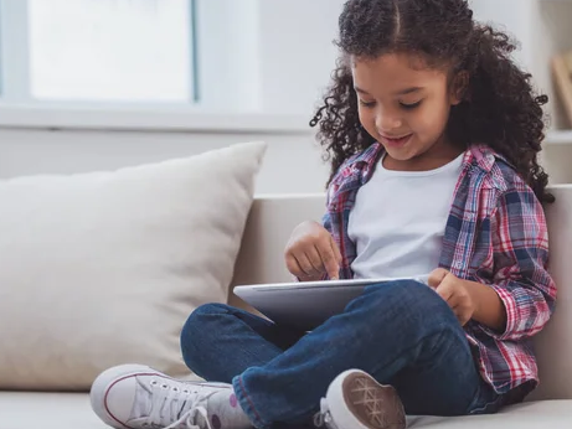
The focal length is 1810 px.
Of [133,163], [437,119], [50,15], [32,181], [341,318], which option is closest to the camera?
[341,318]

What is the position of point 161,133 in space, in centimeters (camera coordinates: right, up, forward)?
(-25, 16, 359)

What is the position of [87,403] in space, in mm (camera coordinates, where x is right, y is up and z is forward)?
(-272, -259, 2476)

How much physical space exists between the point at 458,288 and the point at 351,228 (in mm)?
475

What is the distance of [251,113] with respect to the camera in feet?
12.5

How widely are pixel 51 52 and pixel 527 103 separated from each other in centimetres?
198

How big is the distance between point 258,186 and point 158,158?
0.36 metres

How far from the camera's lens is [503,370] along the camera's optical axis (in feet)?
7.30

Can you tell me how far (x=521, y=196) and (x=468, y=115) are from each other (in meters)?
0.20

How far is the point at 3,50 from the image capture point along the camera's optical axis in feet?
13.3

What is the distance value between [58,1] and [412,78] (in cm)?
209

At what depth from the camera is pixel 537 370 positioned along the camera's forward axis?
2.42 metres

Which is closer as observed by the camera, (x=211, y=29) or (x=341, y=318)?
(x=341, y=318)

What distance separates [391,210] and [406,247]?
0.09m

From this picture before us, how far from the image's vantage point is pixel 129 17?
4449 mm

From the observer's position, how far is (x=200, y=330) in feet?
7.64

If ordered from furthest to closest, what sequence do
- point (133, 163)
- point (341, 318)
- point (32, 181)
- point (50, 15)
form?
1. point (50, 15)
2. point (133, 163)
3. point (32, 181)
4. point (341, 318)

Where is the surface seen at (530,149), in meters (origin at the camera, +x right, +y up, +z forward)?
(0.33, 0.09, 2.46)

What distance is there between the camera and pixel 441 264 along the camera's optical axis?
7.62ft

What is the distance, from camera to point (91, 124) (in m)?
3.42

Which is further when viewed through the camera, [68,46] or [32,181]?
[68,46]

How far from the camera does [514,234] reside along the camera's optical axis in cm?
230

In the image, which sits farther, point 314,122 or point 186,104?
point 186,104
